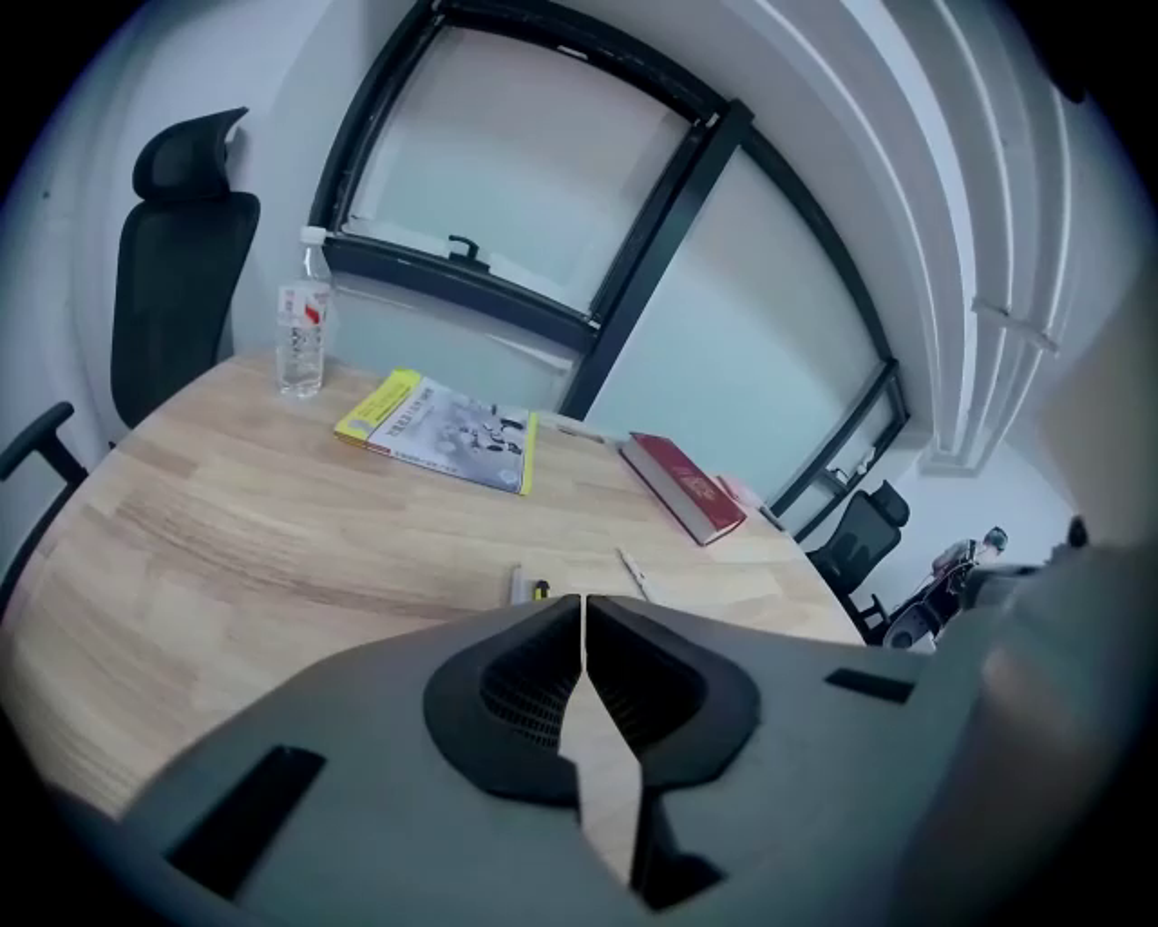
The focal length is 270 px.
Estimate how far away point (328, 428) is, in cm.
28.0
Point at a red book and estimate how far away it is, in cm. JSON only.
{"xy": [701, 507], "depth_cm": 46.5}
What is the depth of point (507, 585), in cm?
25.2
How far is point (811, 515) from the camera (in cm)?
208.8
